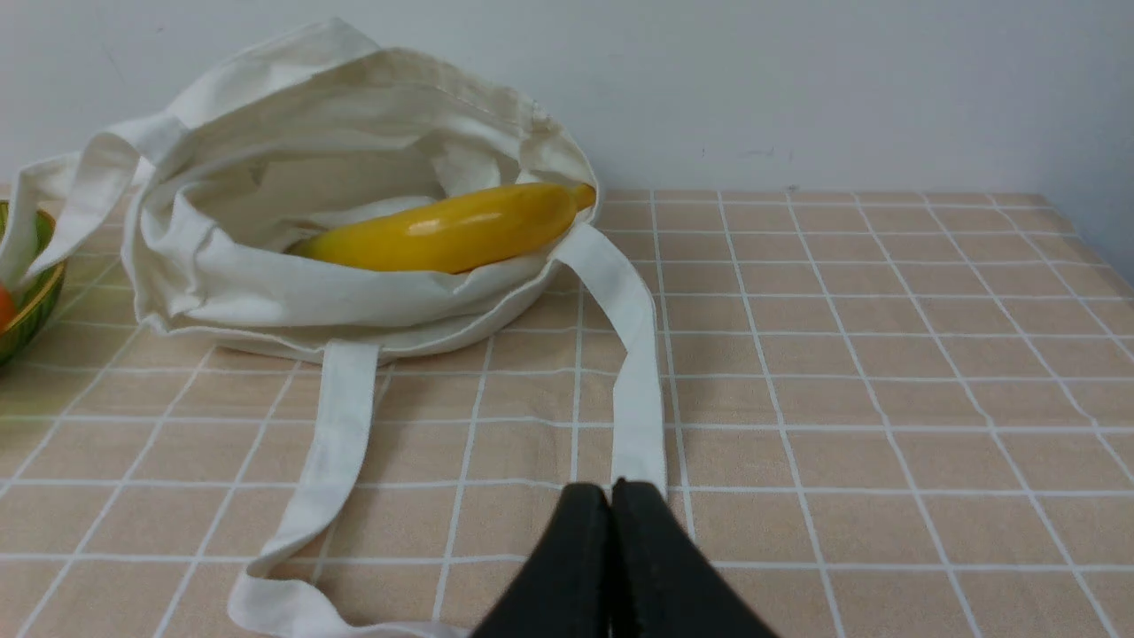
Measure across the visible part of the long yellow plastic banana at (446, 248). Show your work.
Physical span ~ 3.8 cm
Opposite edges: (436, 202), (453, 274)
Span in pixels = sqrt((453 - 436)**2 + (274 - 202)**2) = 74 px
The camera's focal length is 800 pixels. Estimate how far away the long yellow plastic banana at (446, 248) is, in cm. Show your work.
Depth = focal length * physical span / span in pixels = 800 * 3.8 / 74 = 41.1 cm
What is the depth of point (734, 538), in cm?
32.7
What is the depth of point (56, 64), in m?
0.514
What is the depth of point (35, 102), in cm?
53.1
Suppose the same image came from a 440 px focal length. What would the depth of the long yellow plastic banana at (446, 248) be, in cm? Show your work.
Depth = focal length * physical span / span in pixels = 440 * 3.8 / 74 = 22.6 cm
